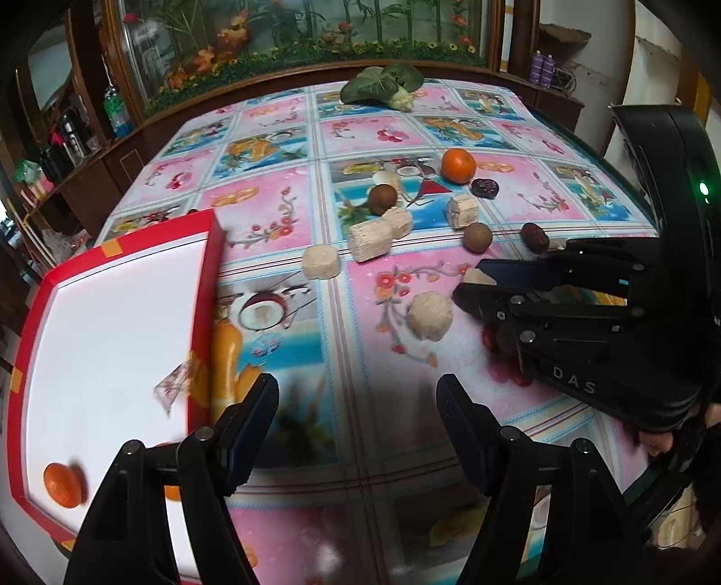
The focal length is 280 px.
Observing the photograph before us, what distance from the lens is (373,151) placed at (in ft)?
0.934

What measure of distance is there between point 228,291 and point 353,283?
9.0cm

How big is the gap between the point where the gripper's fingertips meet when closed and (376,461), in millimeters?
44

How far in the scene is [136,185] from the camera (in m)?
0.296

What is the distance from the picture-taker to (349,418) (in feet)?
0.440

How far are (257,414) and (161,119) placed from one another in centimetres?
147.7

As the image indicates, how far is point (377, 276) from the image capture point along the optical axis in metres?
0.184

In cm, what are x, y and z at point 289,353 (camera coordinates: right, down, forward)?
(-4.0, 2.8, 15.6)

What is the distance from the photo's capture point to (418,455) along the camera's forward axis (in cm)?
12.1

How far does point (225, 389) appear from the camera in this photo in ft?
0.474

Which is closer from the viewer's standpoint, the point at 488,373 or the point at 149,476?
the point at 149,476

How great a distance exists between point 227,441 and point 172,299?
15.2 centimetres

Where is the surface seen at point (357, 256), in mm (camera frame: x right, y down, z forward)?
(0, -32, 183)

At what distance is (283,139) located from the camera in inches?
12.93

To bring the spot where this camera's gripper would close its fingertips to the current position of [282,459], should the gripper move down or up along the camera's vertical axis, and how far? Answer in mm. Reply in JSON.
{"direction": "down", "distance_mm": 44}

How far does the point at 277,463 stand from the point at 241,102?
0.646 meters

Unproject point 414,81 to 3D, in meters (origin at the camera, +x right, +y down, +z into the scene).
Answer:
(0.101, -0.393, 0.362)

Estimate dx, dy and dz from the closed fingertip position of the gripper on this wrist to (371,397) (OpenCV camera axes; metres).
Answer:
(0.008, 0.014, 0.010)

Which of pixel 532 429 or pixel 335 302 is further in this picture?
pixel 335 302

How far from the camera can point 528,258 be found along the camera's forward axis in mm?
189

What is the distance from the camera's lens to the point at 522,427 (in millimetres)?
122

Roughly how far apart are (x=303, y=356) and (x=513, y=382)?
4.85 inches

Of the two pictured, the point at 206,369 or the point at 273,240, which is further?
the point at 273,240

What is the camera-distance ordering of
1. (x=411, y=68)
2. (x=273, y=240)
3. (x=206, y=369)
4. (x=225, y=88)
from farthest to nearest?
1. (x=225, y=88)
2. (x=411, y=68)
3. (x=273, y=240)
4. (x=206, y=369)

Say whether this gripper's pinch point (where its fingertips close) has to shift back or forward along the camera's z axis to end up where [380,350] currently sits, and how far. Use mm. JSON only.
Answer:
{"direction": "forward", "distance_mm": 24}

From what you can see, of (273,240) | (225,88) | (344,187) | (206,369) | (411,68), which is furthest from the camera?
(225,88)

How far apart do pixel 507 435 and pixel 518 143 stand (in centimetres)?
42.7
